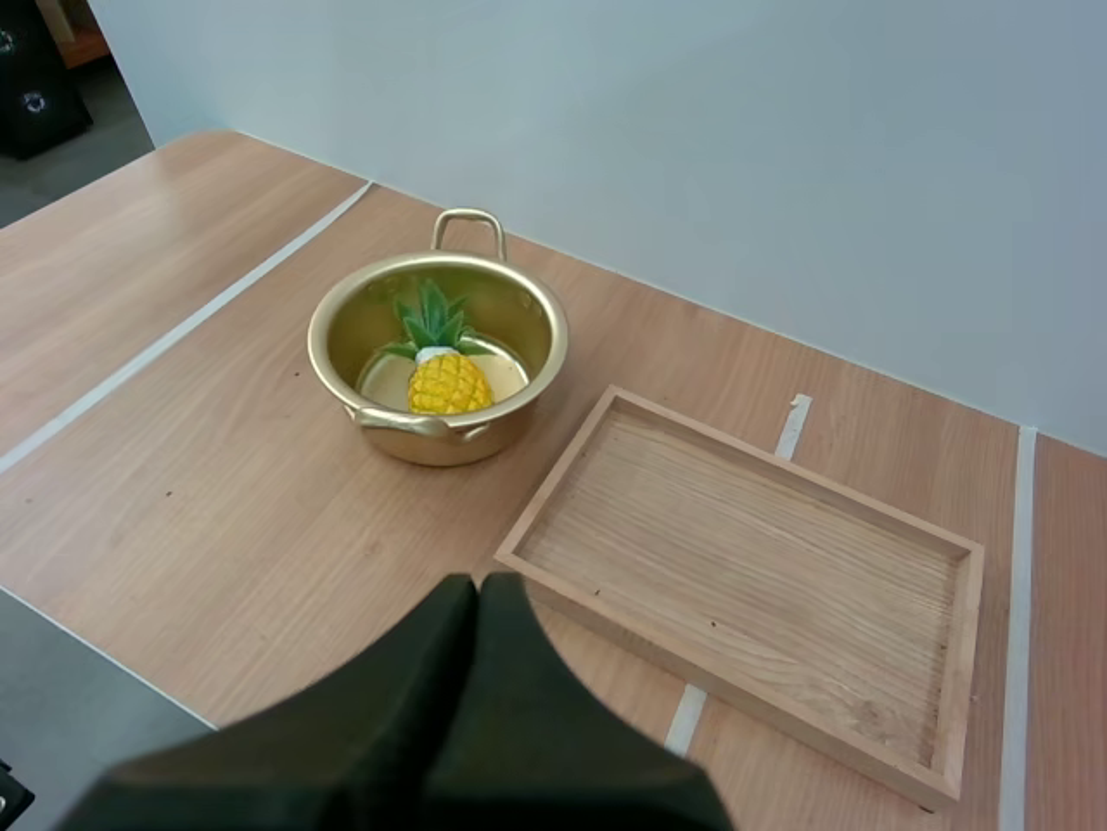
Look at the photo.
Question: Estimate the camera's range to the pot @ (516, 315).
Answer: approx. 0.486 meters

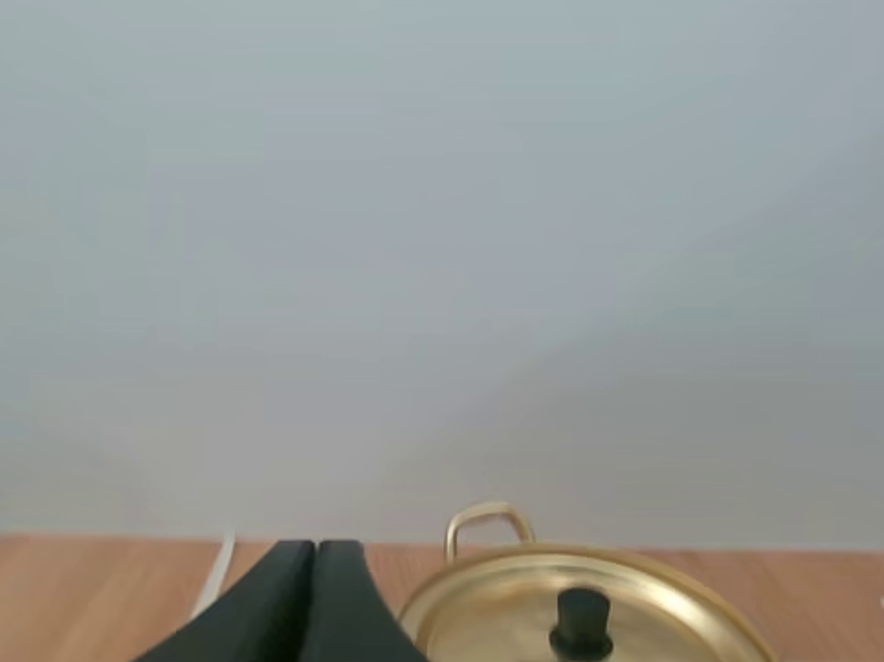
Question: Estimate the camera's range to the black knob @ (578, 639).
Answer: approx. 0.304 meters

